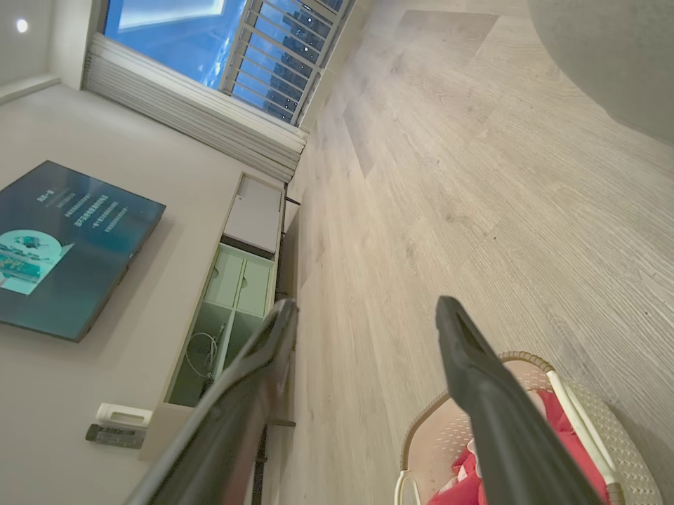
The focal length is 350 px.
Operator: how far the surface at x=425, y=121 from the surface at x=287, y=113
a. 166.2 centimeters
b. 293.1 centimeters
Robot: b
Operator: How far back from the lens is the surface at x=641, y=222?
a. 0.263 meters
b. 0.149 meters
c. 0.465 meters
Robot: c
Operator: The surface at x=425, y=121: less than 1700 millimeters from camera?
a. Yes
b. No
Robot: a
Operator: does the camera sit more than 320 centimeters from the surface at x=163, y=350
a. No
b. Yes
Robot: a
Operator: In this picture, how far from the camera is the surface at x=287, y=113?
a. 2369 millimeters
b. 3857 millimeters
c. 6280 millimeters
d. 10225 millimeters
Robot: b
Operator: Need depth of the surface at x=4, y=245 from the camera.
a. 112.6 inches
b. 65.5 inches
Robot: b
